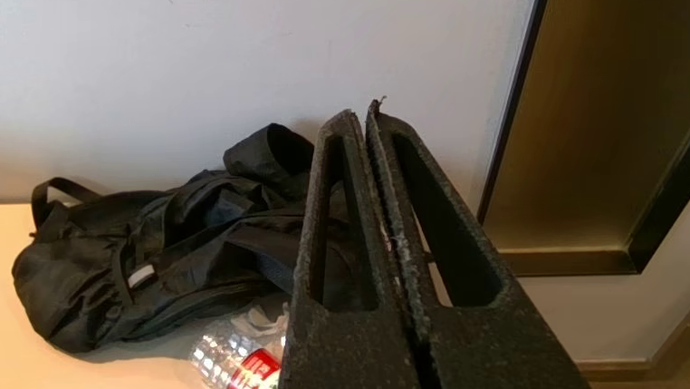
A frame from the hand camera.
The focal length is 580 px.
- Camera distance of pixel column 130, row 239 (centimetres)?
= 68.8
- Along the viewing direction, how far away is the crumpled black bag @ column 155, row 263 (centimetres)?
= 63.9
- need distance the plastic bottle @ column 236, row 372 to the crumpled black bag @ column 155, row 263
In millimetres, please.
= 150
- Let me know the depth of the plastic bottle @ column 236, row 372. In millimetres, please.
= 598
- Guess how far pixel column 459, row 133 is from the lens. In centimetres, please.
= 75.7
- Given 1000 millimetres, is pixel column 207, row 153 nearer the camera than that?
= Yes
